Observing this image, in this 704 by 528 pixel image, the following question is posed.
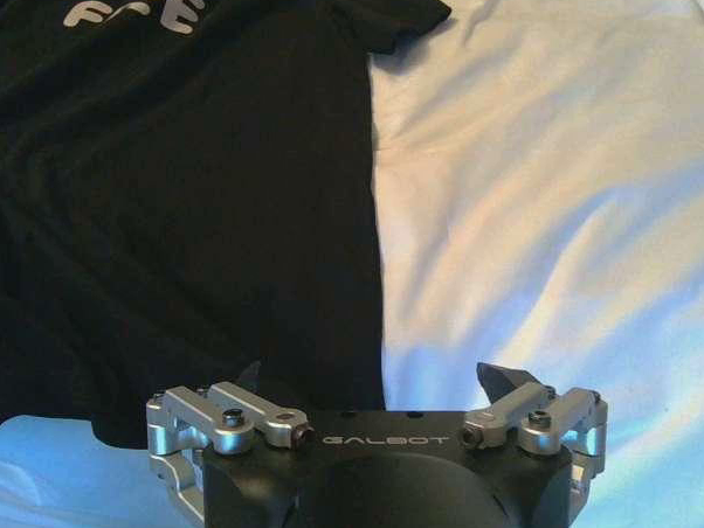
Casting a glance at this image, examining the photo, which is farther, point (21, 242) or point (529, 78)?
point (529, 78)

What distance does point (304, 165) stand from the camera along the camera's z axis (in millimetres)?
351

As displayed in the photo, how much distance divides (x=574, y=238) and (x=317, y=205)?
0.183 m

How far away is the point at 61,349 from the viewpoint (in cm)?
26.5

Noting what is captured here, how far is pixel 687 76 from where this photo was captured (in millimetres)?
422

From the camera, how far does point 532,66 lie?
431 millimetres

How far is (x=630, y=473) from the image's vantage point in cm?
25.7

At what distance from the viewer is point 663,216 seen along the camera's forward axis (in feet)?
1.081

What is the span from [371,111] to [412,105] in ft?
0.125

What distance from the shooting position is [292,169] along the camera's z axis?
34.8 centimetres

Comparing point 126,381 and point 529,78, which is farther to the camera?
point 529,78

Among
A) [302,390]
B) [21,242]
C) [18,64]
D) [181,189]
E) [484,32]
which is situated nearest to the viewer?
[302,390]

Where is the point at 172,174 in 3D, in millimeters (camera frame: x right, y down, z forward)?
(-134, -67, 339)

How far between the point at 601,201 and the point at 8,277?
0.405m

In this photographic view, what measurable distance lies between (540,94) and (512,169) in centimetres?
10.4

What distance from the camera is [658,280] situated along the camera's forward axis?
11.97 inches

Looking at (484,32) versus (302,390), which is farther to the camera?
(484,32)

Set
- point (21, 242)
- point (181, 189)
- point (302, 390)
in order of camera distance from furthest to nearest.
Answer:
point (181, 189) > point (21, 242) > point (302, 390)

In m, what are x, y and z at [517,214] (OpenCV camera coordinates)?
(0.120, -0.036, 0.332)

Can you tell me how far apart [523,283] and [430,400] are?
0.330 feet

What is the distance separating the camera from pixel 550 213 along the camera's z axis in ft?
1.090

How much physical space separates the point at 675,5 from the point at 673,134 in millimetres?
234

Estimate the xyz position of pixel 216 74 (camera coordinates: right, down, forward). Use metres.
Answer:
(-0.121, -0.171, 0.408)
